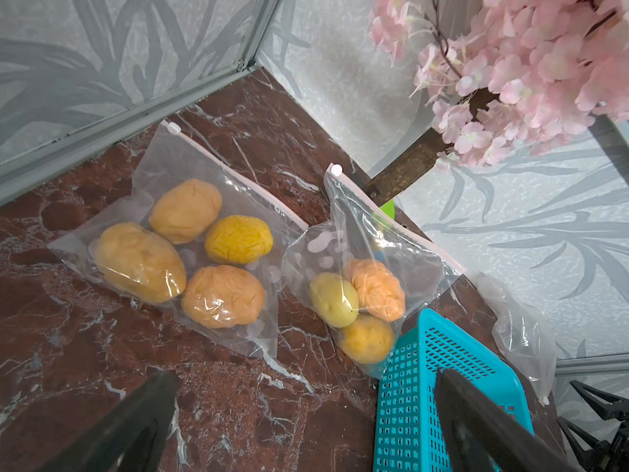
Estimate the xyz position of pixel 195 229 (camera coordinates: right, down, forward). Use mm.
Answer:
(-135, -7, 295)

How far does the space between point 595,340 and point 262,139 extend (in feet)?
3.323

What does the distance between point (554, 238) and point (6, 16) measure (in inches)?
37.04

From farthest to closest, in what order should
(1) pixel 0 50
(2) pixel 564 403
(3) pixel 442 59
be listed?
(2) pixel 564 403, (3) pixel 442 59, (1) pixel 0 50

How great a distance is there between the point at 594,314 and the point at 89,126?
115.7 centimetres

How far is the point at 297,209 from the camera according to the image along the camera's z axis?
47.1 centimetres

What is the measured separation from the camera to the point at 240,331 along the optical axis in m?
0.306

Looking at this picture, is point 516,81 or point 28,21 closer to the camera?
point 28,21

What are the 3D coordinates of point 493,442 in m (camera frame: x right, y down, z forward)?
(0.045, 0.049, 0.069)

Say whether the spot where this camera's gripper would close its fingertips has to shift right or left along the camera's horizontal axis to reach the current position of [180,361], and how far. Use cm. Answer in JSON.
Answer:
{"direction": "left", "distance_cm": 13.9}

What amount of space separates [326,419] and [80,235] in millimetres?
350

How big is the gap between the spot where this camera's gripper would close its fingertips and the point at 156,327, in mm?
247

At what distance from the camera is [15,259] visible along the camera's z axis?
0.231 meters

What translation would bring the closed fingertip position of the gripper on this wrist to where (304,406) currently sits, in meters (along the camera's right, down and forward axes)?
(-0.010, 0.153, 0.240)

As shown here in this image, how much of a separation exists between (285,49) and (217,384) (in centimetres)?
61.9

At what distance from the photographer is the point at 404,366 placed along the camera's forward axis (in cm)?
36.7

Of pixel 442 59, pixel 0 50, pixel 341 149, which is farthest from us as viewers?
pixel 341 149

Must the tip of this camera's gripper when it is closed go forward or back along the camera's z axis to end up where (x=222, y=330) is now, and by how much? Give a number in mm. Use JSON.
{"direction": "forward", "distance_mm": 193}

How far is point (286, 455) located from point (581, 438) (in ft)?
2.113

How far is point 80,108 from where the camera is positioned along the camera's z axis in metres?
0.333

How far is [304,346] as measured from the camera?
370 millimetres

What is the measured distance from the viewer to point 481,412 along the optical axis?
0.074 m

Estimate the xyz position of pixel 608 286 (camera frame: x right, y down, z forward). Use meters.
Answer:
(0.703, 0.113, 0.662)

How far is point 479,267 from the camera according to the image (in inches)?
29.67

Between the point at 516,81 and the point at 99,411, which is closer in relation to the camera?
the point at 99,411

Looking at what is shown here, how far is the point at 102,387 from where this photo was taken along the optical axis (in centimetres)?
23.2

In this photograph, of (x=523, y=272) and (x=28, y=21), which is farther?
(x=523, y=272)
